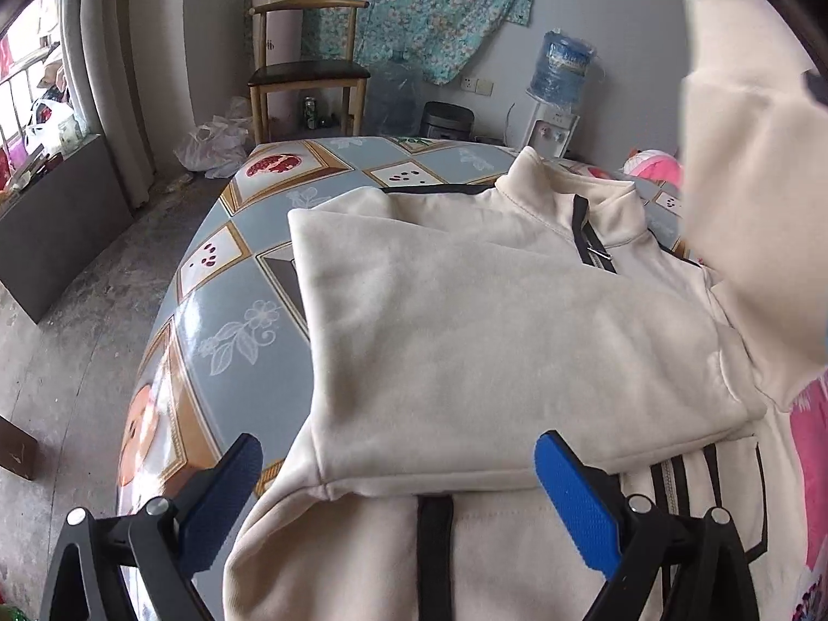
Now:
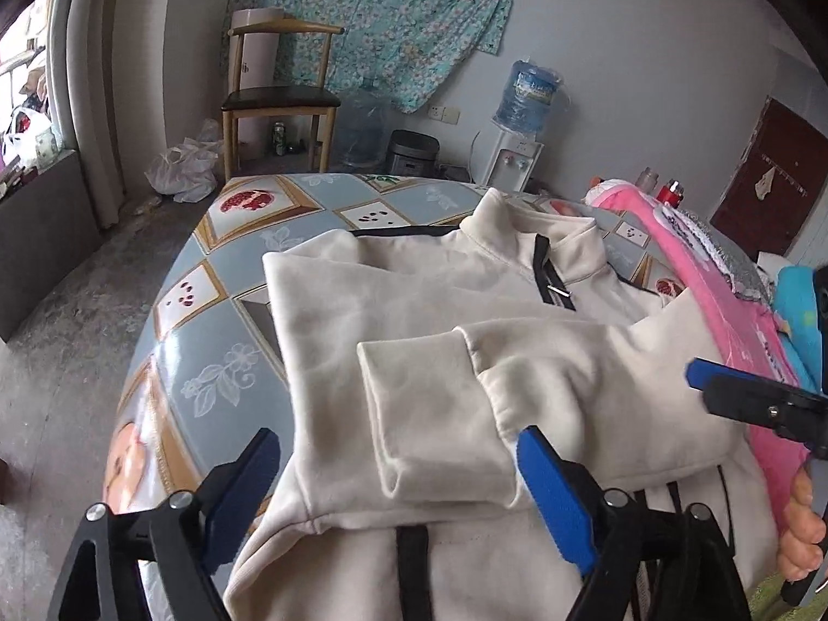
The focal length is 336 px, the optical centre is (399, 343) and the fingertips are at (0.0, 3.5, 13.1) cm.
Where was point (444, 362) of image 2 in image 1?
[477, 321]
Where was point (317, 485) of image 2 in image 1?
[331, 447]
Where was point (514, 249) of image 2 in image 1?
[551, 210]
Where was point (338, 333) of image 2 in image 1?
[364, 288]
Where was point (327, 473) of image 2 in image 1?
[343, 435]
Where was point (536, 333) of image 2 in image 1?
[575, 295]
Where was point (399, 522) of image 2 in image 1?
[421, 491]
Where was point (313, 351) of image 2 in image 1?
[337, 306]
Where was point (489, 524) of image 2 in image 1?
[519, 496]
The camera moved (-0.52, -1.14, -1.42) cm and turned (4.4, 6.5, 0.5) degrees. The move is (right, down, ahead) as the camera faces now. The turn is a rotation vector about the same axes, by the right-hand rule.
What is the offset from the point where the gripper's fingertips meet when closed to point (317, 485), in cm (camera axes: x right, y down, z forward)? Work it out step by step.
In image 1: (331, 447)
Lens distortion: too large to triangulate
Depth ≈ 14.6 cm
Right of the camera ≈ -3.9 cm
Down from the camera ≈ 6.7 cm
Offset = (right, down, depth) − fingertips = (-3.9, 6.7, 14.6) − (0.0, 3.5, 13.1) = (-3.9, 3.2, 1.5) cm
Between the fingers? no
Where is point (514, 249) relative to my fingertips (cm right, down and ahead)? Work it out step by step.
In image 1: (551, 210)
Lens distortion: too large to triangulate
Depth ≈ 32.3 cm
Right of the camera ≈ 11.9 cm
Down from the camera ≈ -9.7 cm
Offset = (right, down, depth) − fingertips = (11.9, -9.7, 32.3) − (0.0, 3.5, 13.1) = (11.9, -13.2, 19.2) cm
Between the fingers? no
